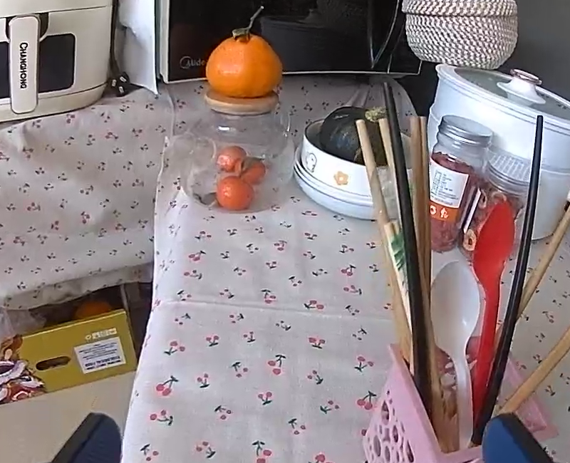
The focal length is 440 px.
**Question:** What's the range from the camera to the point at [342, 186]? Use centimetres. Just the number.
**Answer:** 48.0

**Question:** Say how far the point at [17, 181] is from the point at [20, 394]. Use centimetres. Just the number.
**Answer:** 33.8

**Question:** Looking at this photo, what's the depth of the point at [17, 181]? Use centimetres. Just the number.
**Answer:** 49.3

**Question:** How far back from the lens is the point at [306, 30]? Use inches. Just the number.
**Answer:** 22.9

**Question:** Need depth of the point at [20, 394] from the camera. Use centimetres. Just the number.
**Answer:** 57.0

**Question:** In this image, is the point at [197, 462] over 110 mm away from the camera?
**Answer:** yep

